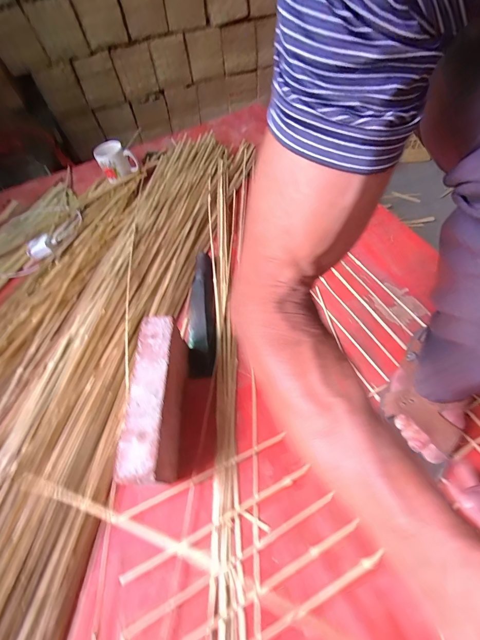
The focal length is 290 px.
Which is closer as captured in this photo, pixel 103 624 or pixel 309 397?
pixel 309 397

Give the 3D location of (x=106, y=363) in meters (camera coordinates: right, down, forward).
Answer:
(-0.231, 0.075, 0.505)

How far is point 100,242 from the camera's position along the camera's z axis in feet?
2.28

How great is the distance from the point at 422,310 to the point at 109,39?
5.827 ft

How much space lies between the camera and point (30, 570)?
35.8cm

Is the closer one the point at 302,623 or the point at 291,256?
the point at 291,256

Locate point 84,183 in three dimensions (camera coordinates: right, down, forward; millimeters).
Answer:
(-503, -443, 945)

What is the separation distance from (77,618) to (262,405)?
0.34 m

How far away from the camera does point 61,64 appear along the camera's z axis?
54.85 inches

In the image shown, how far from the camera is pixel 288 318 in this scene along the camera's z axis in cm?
21.1

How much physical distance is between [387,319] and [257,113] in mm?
866

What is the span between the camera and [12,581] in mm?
351

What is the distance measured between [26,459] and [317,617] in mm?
415

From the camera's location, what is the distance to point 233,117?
39.31 inches

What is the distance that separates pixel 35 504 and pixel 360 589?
42.2 centimetres

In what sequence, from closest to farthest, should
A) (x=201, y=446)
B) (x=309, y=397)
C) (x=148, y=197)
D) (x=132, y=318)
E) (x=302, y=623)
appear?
(x=309, y=397) < (x=302, y=623) < (x=201, y=446) < (x=132, y=318) < (x=148, y=197)

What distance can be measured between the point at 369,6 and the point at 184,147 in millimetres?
849

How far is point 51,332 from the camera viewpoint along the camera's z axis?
569 mm

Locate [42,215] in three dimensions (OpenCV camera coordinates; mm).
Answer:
(-539, -285, 799)

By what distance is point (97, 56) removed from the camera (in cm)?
136.1

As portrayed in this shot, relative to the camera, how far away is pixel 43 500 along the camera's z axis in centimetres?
38.8

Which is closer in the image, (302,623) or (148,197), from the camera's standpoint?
(302,623)

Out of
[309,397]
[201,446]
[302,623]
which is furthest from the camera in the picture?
[201,446]
